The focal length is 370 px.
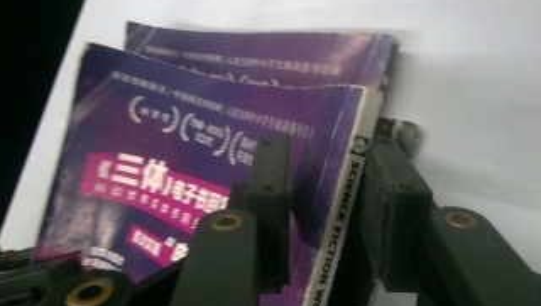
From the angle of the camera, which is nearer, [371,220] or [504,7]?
[371,220]

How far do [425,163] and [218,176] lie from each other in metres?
0.081

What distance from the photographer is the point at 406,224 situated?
0.235 feet

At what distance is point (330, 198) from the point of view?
9.1 centimetres

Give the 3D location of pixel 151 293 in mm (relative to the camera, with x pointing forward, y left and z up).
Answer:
(64, 20, -24)

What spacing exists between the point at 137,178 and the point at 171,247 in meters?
0.042

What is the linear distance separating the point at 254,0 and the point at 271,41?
51mm

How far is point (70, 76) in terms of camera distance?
1.241 feet

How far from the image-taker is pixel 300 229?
0.097m

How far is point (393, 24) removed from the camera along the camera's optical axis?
140 millimetres

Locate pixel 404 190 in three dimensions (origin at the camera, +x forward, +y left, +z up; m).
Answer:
(0.070, -0.026, -0.007)

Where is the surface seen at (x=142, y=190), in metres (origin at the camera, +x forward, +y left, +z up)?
(0.186, 0.063, -0.018)

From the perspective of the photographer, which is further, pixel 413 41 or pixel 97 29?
pixel 97 29

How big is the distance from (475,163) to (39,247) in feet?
0.743

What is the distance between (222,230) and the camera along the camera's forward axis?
68 mm

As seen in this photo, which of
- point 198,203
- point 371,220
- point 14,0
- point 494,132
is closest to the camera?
point 371,220

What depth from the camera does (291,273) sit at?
96 mm

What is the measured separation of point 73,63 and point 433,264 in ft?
1.333

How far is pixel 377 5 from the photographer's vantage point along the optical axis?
147 millimetres

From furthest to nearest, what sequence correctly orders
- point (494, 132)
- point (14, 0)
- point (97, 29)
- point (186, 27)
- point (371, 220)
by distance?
1. point (14, 0)
2. point (97, 29)
3. point (186, 27)
4. point (494, 132)
5. point (371, 220)

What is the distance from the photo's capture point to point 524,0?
0.110 m

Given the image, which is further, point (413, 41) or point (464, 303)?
point (413, 41)

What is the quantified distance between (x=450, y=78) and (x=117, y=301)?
116 mm
